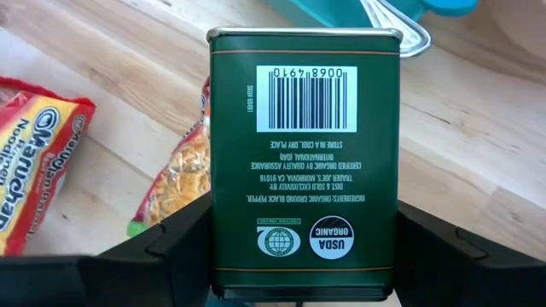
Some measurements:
Is the dark green pepper tin at (304, 146) nearer to the point the photo was taken from than the point at (200, 106)? (Y/N)
Answer:
Y
i need the depth for the point at (395, 110)
Measure in millimetres.
Answer:
80 mm
Guess how far the point at (508, 161) is from the lens. Measure in millimetres.
Answer:
192 mm
